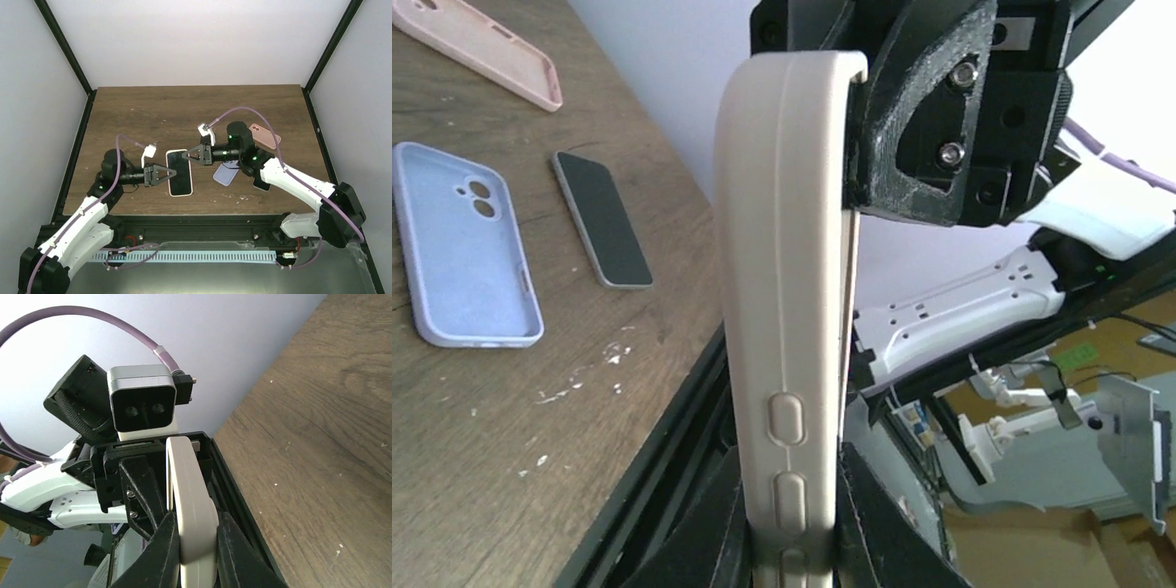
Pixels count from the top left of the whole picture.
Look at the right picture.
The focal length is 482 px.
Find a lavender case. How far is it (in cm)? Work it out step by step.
Location: (459, 245)
Edge pixels: (404, 255), (520, 235)
Span in pixels = √((520 − 404)² + (255 − 235)²) = 118 px
Real span ≈ 8.2 cm
Distance from the camera = focal length × real span ÷ span in pixels = 482 × 8.2 ÷ 118 = 33.5 cm
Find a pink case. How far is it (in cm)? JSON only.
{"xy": [491, 50], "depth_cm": 45.2}
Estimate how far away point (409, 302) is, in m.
0.283
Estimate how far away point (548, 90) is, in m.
0.503
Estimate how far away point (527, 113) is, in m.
0.461
